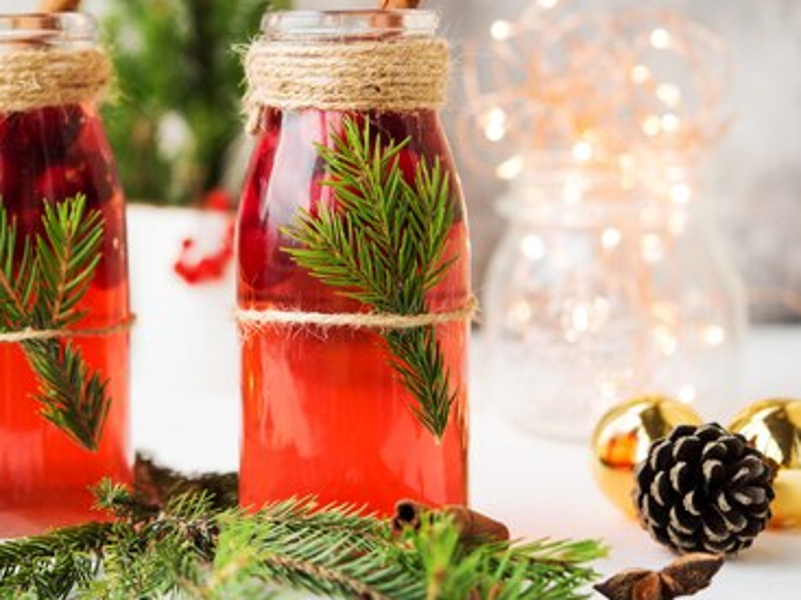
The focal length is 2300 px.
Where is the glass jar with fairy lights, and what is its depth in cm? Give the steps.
Position in the image: (603, 212)
Edge pixels: (586, 435), (590, 16)
Span in the image = √((590 - 586)² + (435 - 16)²) = 419 px
True span ≈ 14.4 cm
Distance from the camera = focal length × true span / span in the image = 2300 × 14.4 / 419 = 79.0 cm
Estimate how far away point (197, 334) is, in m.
0.855
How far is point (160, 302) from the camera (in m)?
0.862
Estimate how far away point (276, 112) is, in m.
0.621
